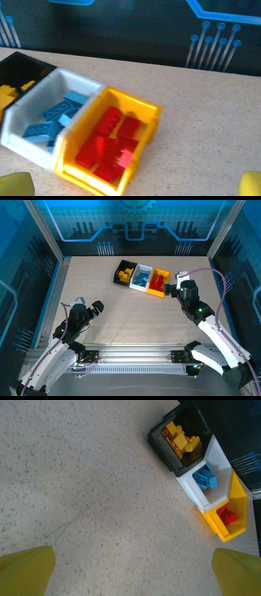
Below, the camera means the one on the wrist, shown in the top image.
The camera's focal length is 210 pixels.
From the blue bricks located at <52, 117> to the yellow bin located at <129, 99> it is 16.3 centimeters.
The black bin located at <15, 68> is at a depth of 48.1 centimeters.
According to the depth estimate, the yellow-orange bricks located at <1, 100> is 42.3 centimeters from the camera.
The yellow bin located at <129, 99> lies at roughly 39.9 centimeters from the camera.
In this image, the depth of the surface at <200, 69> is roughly 60.8 centimeters.
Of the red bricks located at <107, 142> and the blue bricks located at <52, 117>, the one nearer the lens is the red bricks.
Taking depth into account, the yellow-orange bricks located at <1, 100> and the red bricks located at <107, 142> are 24.2 centimeters apart.
